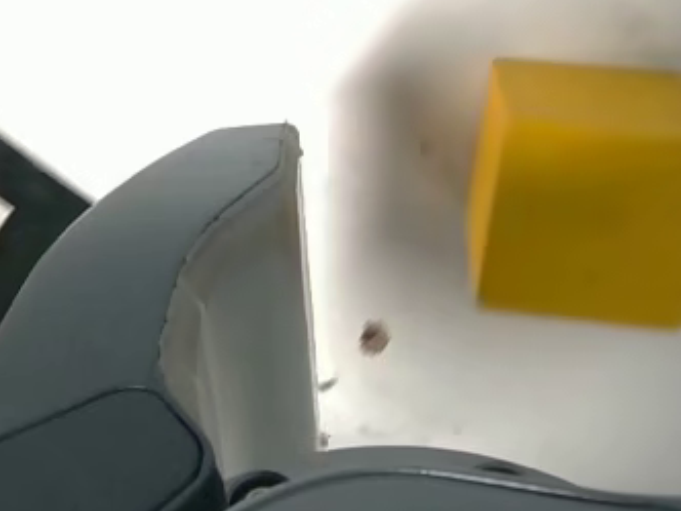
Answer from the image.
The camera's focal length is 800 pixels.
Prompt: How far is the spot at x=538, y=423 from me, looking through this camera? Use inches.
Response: 8.9 inches

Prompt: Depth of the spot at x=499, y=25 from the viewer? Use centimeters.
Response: 16.9 centimeters

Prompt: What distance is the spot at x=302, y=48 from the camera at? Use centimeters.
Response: 17.6 centimeters

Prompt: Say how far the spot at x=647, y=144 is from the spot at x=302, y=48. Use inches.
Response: 3.0 inches

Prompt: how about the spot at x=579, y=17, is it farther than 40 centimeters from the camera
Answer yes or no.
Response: no

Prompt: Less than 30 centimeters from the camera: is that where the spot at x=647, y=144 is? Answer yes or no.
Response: yes

